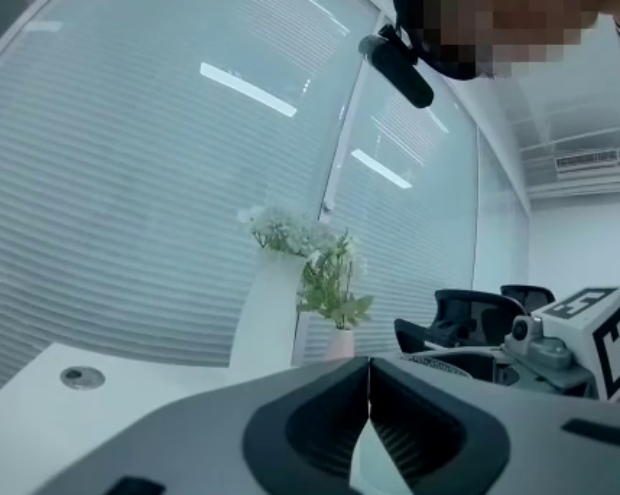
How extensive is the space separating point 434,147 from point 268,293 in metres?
1.138

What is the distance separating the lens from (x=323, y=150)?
0.669 m

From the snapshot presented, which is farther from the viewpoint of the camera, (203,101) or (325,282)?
(203,101)

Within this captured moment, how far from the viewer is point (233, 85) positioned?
1.781ft

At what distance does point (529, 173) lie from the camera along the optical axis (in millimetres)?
2255

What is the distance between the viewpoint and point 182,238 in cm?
49.7

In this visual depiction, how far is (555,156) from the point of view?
5.391 feet

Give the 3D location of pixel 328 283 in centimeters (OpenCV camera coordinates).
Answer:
(3.5, 7.0, 41.7)

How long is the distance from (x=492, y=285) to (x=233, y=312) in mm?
1783

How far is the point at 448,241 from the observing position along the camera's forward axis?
0.991 m

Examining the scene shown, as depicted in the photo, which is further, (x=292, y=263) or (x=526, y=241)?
(x=526, y=241)

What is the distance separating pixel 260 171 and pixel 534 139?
3764 millimetres

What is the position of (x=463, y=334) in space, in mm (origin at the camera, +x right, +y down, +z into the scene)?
(387, 229, 443)

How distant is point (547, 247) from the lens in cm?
199.8

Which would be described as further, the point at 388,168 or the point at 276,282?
the point at 388,168

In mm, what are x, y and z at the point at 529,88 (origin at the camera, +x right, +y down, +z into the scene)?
(2322, -1929, 1347)

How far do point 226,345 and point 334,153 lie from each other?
2.099ft

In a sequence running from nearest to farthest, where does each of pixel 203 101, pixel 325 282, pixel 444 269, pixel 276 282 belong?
pixel 276 282
pixel 325 282
pixel 203 101
pixel 444 269

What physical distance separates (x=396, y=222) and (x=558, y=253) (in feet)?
10.899

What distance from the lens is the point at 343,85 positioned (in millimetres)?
711

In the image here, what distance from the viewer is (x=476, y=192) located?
120.7cm

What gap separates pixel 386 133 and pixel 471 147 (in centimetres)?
98.4

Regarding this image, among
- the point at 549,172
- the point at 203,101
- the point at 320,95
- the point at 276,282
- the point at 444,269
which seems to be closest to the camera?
the point at 276,282
